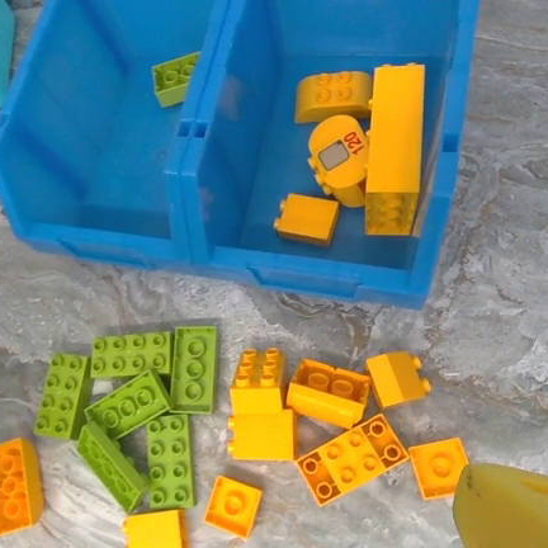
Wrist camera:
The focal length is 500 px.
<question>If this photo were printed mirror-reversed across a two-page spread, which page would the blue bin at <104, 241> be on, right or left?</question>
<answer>right</answer>
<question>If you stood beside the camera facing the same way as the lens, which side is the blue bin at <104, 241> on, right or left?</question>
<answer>left</answer>
